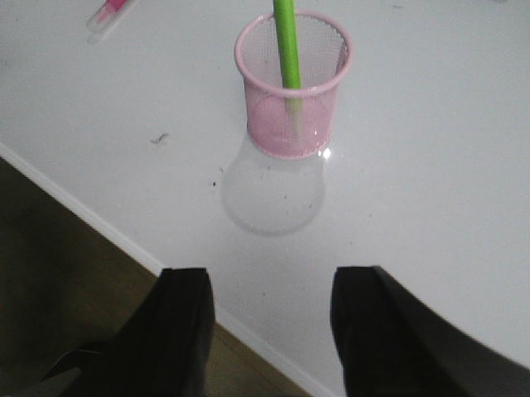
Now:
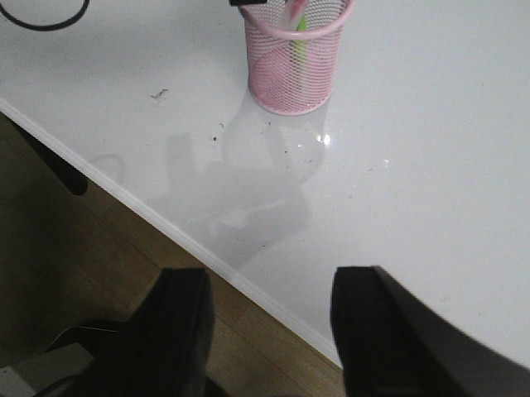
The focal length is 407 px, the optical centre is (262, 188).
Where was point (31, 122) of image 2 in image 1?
[33, 168]
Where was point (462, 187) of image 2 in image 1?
[460, 234]
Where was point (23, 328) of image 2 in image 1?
[23, 351]
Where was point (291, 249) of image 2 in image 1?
[290, 298]
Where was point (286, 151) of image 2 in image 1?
[285, 197]
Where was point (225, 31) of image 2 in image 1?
[225, 73]
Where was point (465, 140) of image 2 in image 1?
[462, 185]
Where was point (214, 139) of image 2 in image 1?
[214, 184]
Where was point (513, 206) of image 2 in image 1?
[511, 253]
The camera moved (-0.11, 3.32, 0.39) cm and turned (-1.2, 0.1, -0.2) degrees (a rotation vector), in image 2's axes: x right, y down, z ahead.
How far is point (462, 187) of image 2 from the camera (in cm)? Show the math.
In image 1: (460, 234)
Lens distortion: small
With the camera's turn undone = (460, 234) rotated by (1.2, -0.1, 0.2) degrees = (459, 226)
Shift in y = 226 - 187 = 39 px
Pixels from centre = 226 - 188 = 38 px
Depth = (focal length * move down - pixels from centre * move ahead) / shift = (407 * 3.32 - 38 * 0.39) / 39 = (1351.24 - 14.82) / 39 = 1336.42 / 39 = 34.3 cm
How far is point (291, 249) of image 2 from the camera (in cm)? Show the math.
In image 1: (290, 298)
Lens distortion: small
With the camera's turn undone = (290, 298) rotated by (1.2, -0.1, 0.2) degrees = (289, 289)
Shift in y = 289 - 249 = 40 px
Pixels from centre = 289 - 188 = 101 px
Depth = (focal length * move down - pixels from centre * move ahead) / shift = (407 * 3.32 - 101 * 0.39) / 40 = (1351.24 - 39.39) / 40 = 1311.85 / 40 = 32.8 cm
